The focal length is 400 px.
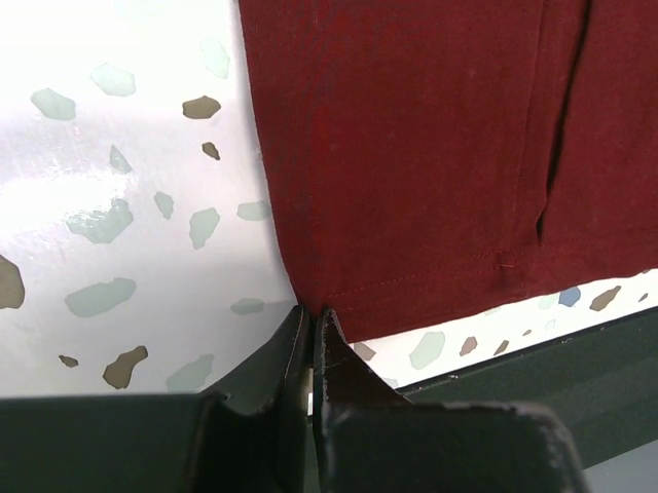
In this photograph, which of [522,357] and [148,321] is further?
[522,357]

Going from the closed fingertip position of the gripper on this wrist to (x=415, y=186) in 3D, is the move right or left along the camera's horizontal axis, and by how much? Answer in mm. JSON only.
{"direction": "right", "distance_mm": 37}

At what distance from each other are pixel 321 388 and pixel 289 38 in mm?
95

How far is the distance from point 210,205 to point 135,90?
0.04m

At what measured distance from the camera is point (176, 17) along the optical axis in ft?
0.34

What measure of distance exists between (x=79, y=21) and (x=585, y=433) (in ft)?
1.01

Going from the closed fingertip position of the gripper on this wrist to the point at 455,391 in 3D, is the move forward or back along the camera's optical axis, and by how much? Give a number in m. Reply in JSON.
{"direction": "forward", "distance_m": 0.045}

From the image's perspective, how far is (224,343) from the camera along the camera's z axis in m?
0.15

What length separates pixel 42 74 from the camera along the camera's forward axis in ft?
0.33

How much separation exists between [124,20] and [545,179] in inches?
6.03

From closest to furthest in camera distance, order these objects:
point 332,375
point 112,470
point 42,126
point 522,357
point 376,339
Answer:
point 112,470 < point 332,375 < point 42,126 < point 376,339 < point 522,357

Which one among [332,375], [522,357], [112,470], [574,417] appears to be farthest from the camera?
[574,417]

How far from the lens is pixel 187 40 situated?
0.354 ft

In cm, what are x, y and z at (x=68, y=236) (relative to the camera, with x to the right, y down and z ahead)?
(-7.9, -0.4, 11.8)

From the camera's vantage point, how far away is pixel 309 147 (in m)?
0.13

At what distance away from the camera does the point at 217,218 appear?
0.423ft

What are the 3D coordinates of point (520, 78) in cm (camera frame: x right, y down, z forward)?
(6.5, -6.0, 14.0)

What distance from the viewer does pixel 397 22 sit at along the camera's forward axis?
12.1 centimetres

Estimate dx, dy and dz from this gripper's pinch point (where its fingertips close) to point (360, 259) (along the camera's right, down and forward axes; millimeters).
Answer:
(17, -21, 1)

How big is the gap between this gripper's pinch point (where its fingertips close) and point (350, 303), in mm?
16

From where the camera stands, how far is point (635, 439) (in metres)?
0.26

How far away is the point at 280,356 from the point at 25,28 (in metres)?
0.10

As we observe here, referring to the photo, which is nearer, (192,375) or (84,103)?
(84,103)

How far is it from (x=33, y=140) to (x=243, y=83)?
58mm

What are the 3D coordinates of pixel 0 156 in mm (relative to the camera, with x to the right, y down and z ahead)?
(-89, -25, 105)

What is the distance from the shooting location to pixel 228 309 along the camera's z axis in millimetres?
143

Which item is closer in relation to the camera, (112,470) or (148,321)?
(112,470)
